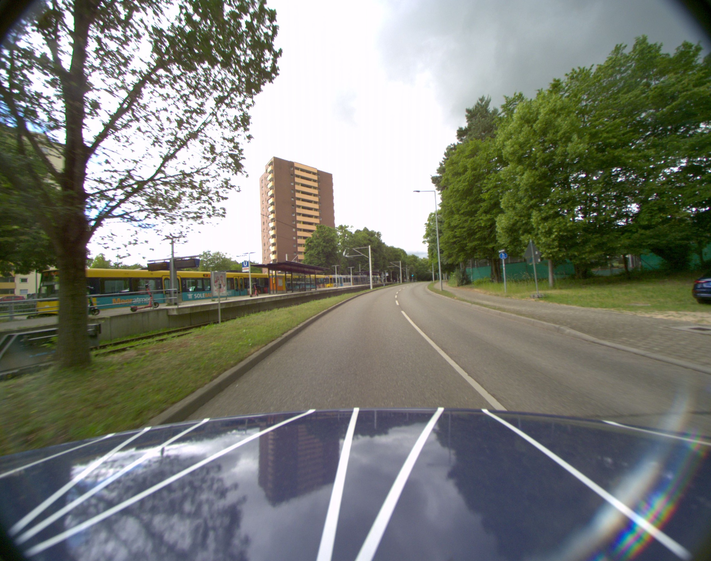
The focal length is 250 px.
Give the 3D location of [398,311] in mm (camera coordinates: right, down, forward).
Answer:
(2029, 1362, 12252)

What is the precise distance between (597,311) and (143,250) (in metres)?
13.9

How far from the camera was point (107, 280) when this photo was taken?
17.0 metres

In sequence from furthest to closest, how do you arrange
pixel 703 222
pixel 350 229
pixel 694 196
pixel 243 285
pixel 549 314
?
pixel 350 229, pixel 243 285, pixel 703 222, pixel 694 196, pixel 549 314

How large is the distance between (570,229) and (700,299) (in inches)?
230

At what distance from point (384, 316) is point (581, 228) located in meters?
11.9

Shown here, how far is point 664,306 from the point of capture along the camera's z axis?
9.44m

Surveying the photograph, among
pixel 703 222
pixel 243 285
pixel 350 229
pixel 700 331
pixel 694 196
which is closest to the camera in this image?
pixel 700 331

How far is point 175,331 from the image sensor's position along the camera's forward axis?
12.1 metres

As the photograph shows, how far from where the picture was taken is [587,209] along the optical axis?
15.3 meters

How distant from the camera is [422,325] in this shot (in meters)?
8.49

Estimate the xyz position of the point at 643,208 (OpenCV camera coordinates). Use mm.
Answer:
(14723, -3819, 12835)

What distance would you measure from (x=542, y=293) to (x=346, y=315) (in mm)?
11494

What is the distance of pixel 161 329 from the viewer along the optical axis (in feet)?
39.8

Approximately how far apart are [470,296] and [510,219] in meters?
5.44

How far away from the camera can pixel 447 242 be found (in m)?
24.7

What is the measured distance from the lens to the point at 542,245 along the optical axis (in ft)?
46.0

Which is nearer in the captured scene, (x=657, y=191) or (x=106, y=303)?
(x=657, y=191)

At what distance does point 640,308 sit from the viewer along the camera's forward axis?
356 inches

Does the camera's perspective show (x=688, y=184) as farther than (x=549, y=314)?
Yes

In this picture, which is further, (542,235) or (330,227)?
(330,227)

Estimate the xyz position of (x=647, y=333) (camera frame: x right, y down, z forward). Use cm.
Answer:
(688, 120, 591)

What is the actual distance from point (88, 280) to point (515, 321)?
21.5 metres
